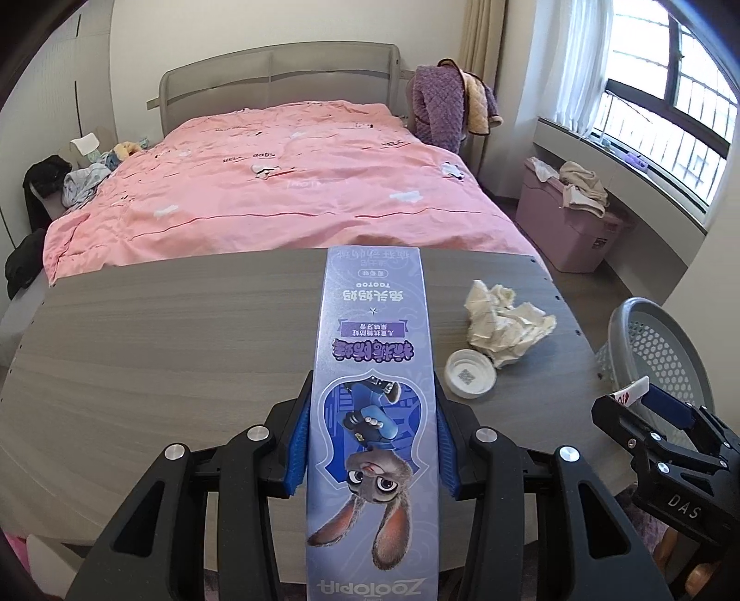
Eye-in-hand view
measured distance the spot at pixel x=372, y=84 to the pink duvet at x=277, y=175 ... 63.2 inches
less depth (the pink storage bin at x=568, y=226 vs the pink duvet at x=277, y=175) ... the pink duvet
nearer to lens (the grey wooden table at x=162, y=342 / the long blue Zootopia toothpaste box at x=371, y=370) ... the long blue Zootopia toothpaste box
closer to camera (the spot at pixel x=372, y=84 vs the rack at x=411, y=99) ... the rack at x=411, y=99
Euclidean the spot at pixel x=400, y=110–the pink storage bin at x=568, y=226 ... 56.9 inches
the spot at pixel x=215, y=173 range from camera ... 27.5 inches
